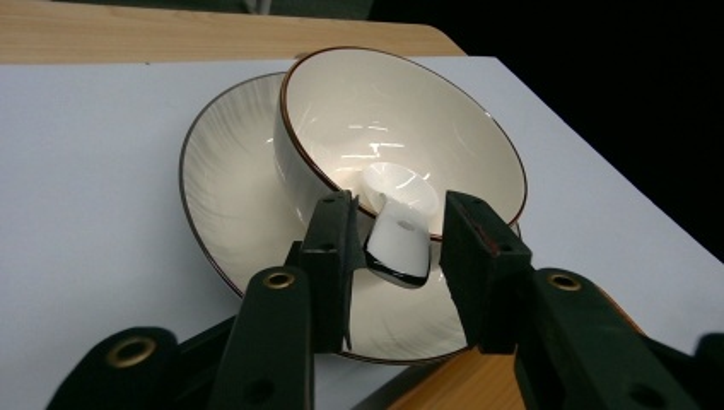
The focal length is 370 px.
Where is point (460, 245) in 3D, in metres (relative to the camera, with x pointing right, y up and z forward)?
(0.024, -0.010, 0.089)

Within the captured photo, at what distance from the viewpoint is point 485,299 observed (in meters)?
0.07

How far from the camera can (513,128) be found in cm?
40.2

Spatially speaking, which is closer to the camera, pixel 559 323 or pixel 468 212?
pixel 559 323

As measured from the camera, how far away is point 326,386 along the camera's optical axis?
0.530 feet

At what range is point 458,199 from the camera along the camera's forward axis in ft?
0.32

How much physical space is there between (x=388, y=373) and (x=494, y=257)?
0.414 feet

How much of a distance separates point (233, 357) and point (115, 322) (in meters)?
0.13

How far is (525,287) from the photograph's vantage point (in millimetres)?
71

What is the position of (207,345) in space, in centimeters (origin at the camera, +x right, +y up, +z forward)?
(-2.6, -2.3, 6.2)

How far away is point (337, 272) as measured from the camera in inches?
2.92

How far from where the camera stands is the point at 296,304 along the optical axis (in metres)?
0.06

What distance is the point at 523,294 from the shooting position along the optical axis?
71mm

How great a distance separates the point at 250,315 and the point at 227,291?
0.413 feet

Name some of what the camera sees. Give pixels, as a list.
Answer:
- bowl (402, 135)

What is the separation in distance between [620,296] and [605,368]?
0.29m

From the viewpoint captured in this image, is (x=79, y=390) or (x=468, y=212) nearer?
(x=79, y=390)
